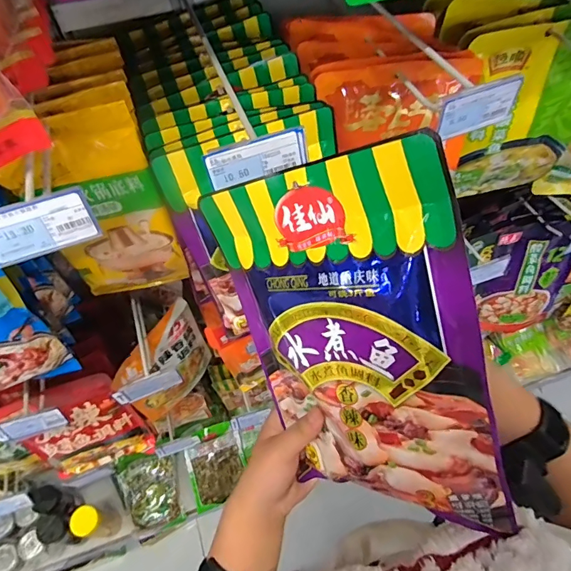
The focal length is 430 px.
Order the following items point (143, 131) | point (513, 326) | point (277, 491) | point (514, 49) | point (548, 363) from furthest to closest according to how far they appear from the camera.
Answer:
1. point (548, 363)
2. point (513, 326)
3. point (514, 49)
4. point (143, 131)
5. point (277, 491)

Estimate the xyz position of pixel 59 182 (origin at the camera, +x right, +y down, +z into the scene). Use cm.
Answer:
(-24.4, -11.2, 46.4)

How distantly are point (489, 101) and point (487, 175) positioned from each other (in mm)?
360

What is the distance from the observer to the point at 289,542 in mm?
1259

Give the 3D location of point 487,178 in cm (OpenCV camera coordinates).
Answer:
(33.9, -18.0, 71.0)

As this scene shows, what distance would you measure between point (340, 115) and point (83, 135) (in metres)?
0.28

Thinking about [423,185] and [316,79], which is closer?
[423,185]

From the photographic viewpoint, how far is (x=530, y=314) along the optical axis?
0.94 metres

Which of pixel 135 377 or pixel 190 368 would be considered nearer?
pixel 135 377

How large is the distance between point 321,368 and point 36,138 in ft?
0.88

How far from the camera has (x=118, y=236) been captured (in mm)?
528

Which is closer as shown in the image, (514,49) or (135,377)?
(514,49)

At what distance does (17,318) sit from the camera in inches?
18.69

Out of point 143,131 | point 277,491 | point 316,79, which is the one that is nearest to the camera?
point 277,491

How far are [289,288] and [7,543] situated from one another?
4.194 ft

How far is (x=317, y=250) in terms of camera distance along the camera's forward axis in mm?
274

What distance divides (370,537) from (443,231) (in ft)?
1.35

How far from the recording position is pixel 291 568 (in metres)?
1.23

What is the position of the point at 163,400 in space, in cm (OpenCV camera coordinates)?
(-24.1, 22.8, 84.1)

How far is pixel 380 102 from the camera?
49.7 centimetres

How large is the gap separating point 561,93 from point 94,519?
1280mm

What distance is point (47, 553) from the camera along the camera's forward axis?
3.690 feet

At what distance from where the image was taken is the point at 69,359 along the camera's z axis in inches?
22.32
